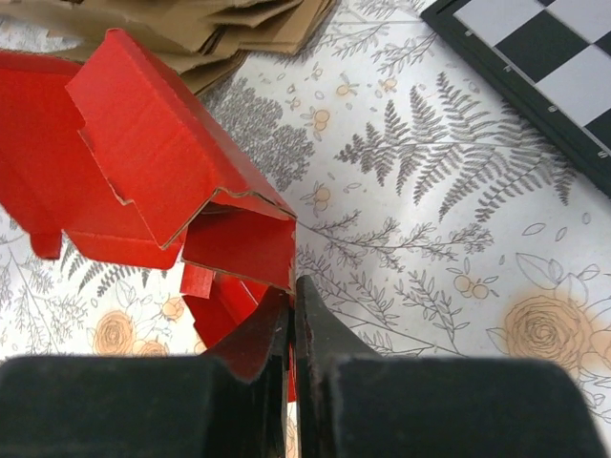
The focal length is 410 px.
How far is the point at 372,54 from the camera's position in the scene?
29.8cm

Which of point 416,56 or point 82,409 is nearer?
point 82,409

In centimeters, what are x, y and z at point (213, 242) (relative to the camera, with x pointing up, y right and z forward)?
(-0.4, -2.3, 10.4)

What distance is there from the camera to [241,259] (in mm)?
106

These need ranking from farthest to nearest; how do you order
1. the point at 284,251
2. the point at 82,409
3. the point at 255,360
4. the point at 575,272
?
the point at 575,272
the point at 284,251
the point at 255,360
the point at 82,409

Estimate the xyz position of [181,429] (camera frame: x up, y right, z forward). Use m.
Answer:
(-0.015, -0.009, 0.030)

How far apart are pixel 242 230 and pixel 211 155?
0.98 inches

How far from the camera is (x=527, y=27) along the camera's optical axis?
0.801ft

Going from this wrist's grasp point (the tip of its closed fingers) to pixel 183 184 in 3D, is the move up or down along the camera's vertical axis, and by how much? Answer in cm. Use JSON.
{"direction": "up", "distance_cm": 3.0}

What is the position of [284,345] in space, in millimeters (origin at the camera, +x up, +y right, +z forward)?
(-25, -4, 88)

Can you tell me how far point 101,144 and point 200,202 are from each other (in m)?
0.040

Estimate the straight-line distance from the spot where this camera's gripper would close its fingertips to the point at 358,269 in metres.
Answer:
0.119

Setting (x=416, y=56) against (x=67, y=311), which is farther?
(x=67, y=311)

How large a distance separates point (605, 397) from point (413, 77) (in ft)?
0.706

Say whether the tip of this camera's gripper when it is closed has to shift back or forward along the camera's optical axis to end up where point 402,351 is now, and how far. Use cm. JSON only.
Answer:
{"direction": "forward", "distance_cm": 9.1}

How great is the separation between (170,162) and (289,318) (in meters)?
0.048

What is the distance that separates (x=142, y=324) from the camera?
0.304 metres

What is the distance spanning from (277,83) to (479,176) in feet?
0.542

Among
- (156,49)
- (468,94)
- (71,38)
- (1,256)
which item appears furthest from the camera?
(71,38)

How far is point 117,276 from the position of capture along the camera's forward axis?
0.323 m

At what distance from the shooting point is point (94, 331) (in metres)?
0.318

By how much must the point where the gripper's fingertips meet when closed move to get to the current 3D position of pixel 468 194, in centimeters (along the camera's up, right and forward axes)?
(4.1, 10.3, 10.2)

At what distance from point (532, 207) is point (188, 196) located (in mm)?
212

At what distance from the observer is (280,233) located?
118 millimetres

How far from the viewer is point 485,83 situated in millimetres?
265

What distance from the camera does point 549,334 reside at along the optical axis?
219 millimetres

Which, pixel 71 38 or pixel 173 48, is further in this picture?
pixel 71 38
